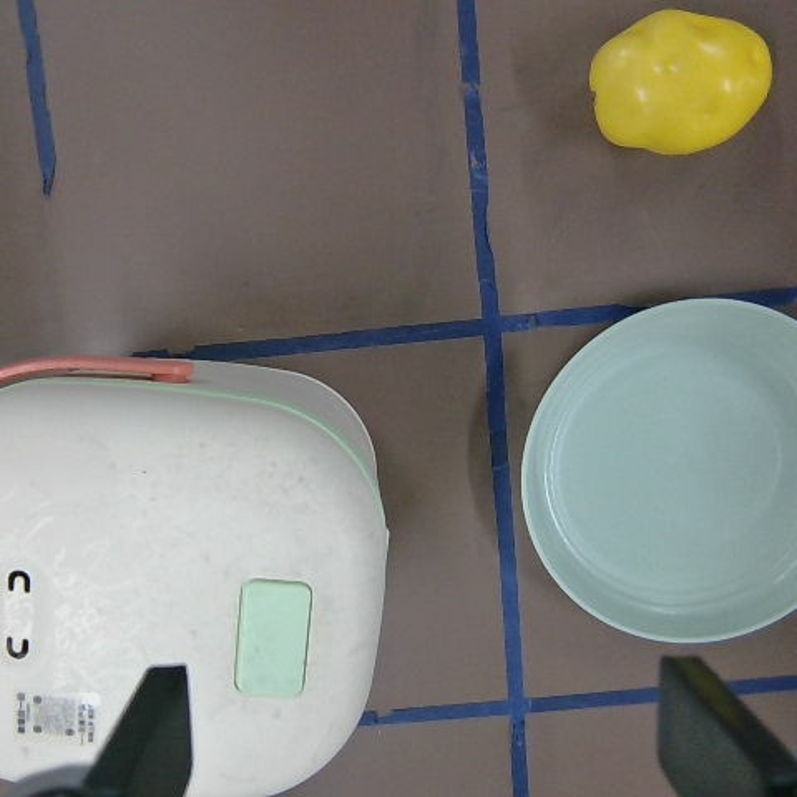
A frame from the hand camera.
(1) If the lid sticker at (58, 719) were slid straight up to the top edge of the photo, would it still be in the right half?
[A] no
[B] yes
Solution: [A] no
(2) If the button at (273, 636) and the rice cooker at (141, 548) are sorted by x with reverse=True, which ends up last, the button at (273, 636) or the rice cooker at (141, 548)?
[A] the button
[B] the rice cooker
Solution: [B] the rice cooker
(3) Someone told to hand over the left one of the button at (273, 636) and the rice cooker at (141, 548), as seen in this photo, gives the button at (273, 636). Was that wrong?
[A] no
[B] yes
Solution: [B] yes
(4) If horizontal pixel positions are counted from the image's right edge, is the lid sticker at (58, 719)'s value smaller or larger than the gripper's?
[A] smaller
[B] larger
Solution: [B] larger
